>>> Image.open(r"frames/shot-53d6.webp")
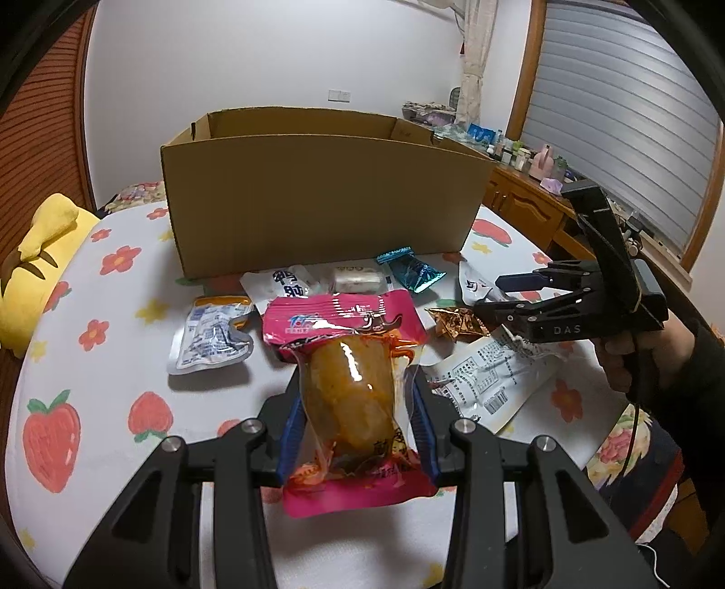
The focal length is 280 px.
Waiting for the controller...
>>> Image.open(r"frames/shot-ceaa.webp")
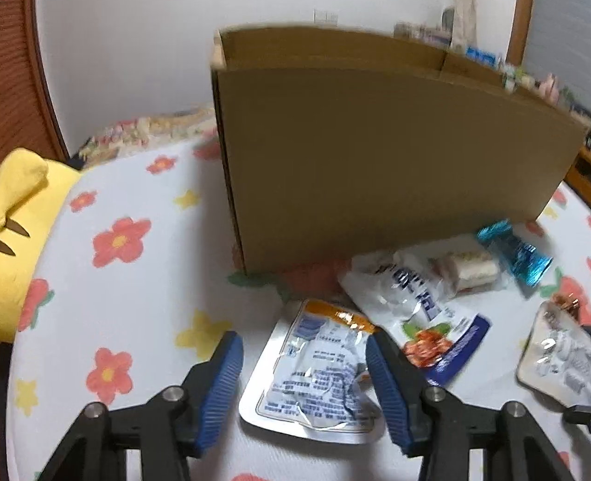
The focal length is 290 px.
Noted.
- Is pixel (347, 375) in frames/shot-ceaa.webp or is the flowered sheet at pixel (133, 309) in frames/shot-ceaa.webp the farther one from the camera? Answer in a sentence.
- The flowered sheet at pixel (133, 309) in frames/shot-ceaa.webp lies farther out.
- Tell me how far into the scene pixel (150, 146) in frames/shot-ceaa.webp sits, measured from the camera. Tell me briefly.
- Somewhere near 92.3 centimetres.
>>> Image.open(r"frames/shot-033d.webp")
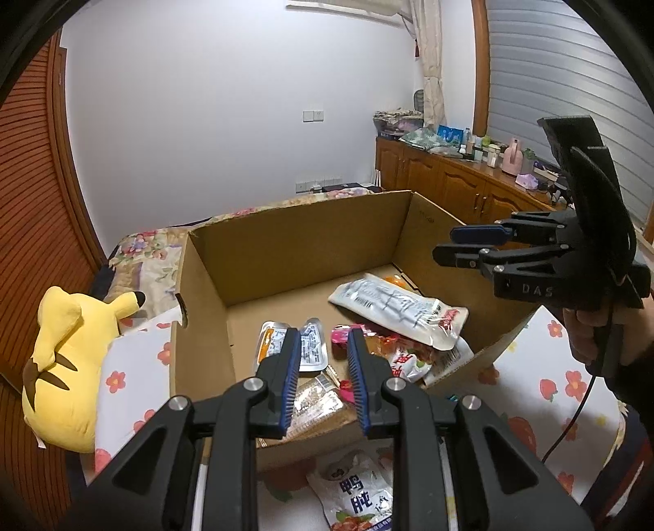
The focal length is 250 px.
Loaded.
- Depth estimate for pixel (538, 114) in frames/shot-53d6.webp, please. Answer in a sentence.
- That's 129.5 centimetres.
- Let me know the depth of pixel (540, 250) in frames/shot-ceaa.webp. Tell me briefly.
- 19.9 centimetres, roughly.
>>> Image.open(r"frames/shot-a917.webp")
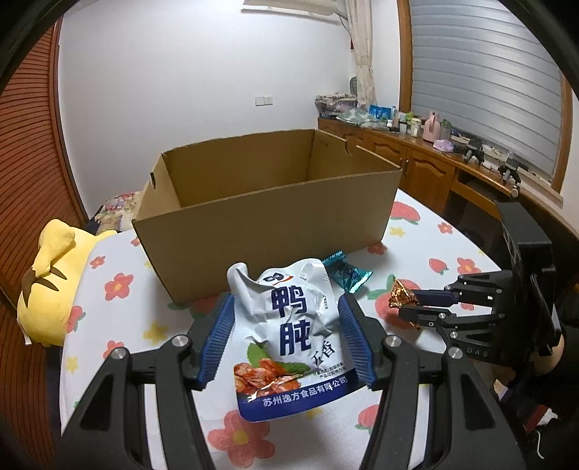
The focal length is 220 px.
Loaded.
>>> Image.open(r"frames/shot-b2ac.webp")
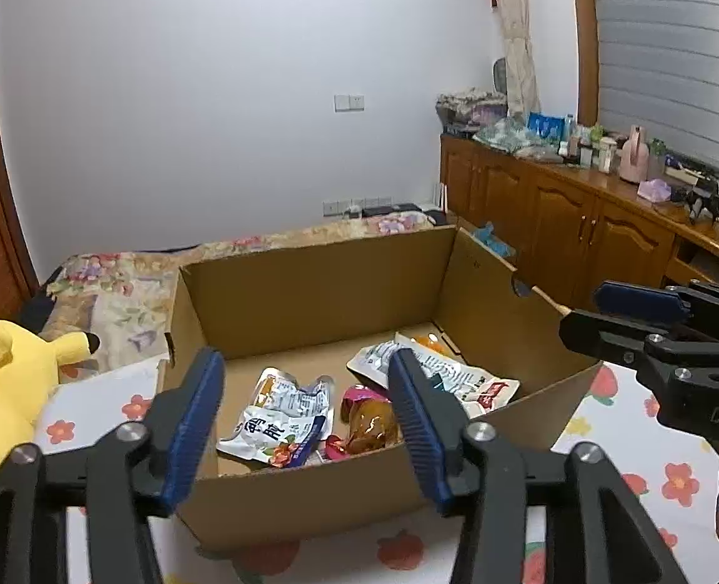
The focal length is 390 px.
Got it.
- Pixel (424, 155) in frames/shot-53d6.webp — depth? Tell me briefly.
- About 21.1 centimetres.
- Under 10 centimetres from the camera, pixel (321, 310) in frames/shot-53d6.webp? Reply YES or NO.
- NO
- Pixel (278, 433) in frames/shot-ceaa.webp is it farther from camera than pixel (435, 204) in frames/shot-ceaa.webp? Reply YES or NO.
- NO
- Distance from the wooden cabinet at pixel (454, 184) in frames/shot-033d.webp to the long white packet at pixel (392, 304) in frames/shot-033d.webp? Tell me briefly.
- Roughly 144.8 centimetres.
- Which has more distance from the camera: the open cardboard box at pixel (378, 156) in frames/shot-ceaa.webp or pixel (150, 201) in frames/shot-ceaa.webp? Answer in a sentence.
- Pixel (150, 201) in frames/shot-ceaa.webp sits farther back.
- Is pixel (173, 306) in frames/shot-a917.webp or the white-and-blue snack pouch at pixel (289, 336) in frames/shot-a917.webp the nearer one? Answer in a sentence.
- The white-and-blue snack pouch at pixel (289, 336) in frames/shot-a917.webp is in front.
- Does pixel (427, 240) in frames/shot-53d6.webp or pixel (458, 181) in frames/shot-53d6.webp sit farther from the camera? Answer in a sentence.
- Pixel (427, 240) in frames/shot-53d6.webp sits farther back.
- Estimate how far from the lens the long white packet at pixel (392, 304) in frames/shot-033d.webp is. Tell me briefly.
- Maybe 29.0 centimetres.
